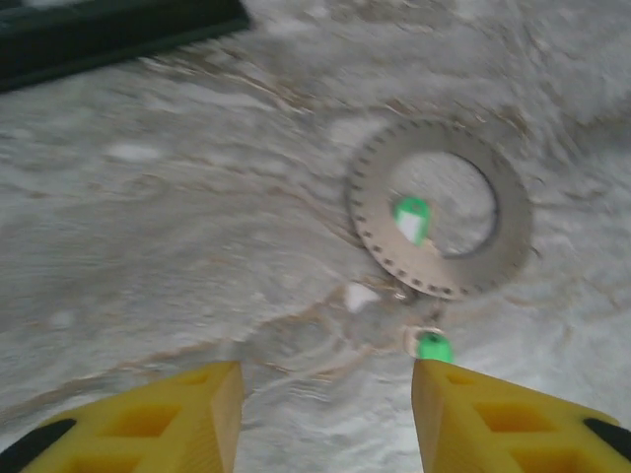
dist the spot at pixel (506, 403) to the spot at pixel (615, 88) (cm):
39.2
the spot at pixel (228, 282) z-depth (cm):
24.5
further back: the spot at pixel (185, 225) or the spot at pixel (506, 403):
spot at pixel (185, 225)
farther target (the spot at pixel (615, 88), the spot at pixel (218, 281)):
spot at pixel (615, 88)
Distance (the spot at pixel (228, 282), the spot at pixel (330, 130)) (cm):
13.3
